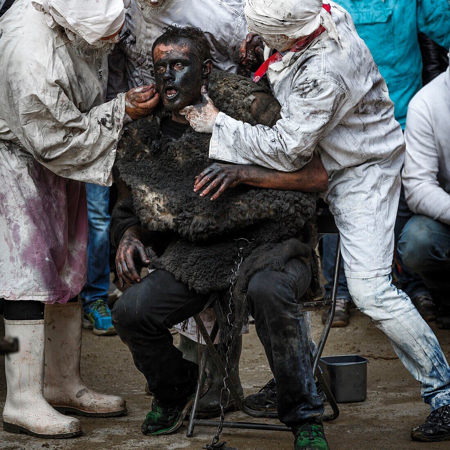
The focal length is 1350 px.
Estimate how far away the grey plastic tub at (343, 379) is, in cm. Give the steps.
Edge pixels: (319, 365), (367, 365)
Real size ≈ 25.1 cm
Apparent size = 367 - 319 = 48 px
Distance = focal length × real size / apparent size = 1350 × 25.1 / 48 = 705.9 cm
